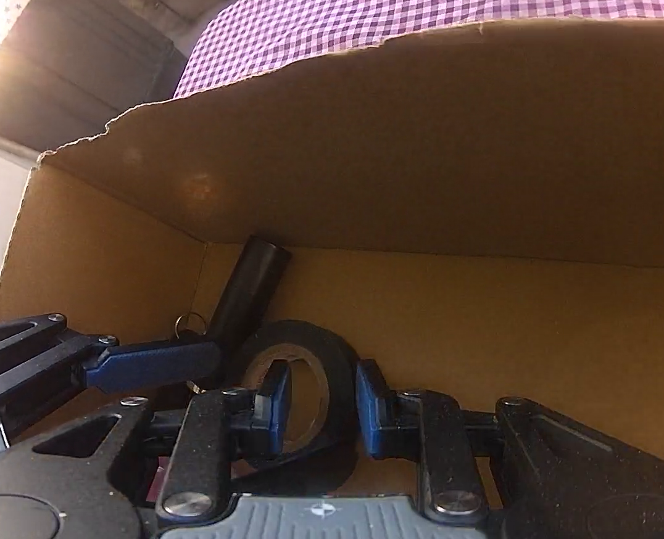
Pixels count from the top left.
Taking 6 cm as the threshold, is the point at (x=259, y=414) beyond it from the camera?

Yes.

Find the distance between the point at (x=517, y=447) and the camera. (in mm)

Approx. 73 mm.

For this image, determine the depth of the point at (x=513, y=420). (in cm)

Approx. 8.1 cm.

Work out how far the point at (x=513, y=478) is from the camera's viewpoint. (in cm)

Approx. 7.0 cm.

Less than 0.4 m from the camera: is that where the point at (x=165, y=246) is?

Yes.

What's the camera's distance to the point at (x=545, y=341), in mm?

Approx. 144 mm.

